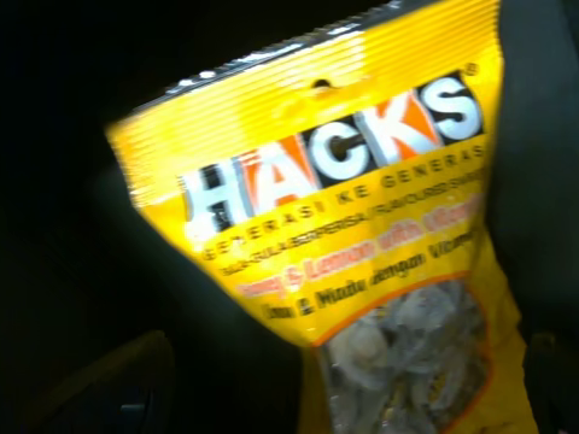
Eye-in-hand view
Which side of the fingers is the yellow snack packet at pixel column 304, row 160 on, and how far over? Use a full sentence. Centering the tool tip on the yellow snack packet at pixel column 304, row 160 calls for a sideways translation of 1.1 centimeters to the left.
Estimate how much forward motion is left before the fingertips draw even with the yellow snack packet at pixel column 304, row 160. Use a full sentence. Looking down the gripper's axis, the fingertips are behind the yellow snack packet at pixel column 304, row 160 by 2.9 centimeters.
How far above or below the gripper's pointing line does the yellow snack packet at pixel column 304, row 160 sit in the in-hand camera? Use a full sentence. Measured in the wrist cam image, the yellow snack packet at pixel column 304, row 160's vertical distance from the end effector's aim line is 4.1 centimeters up.
